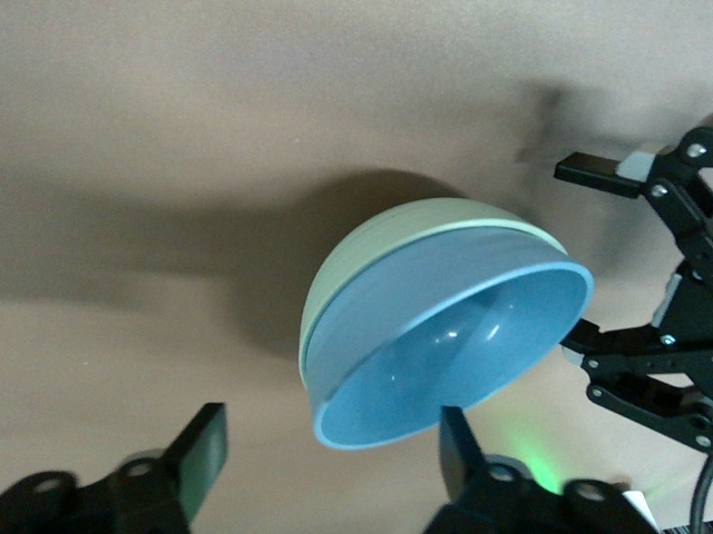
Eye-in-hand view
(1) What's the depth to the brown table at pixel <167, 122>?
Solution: 16.4 cm
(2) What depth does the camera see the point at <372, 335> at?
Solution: 14.5 cm
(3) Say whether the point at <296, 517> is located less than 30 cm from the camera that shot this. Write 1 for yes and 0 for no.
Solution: 0
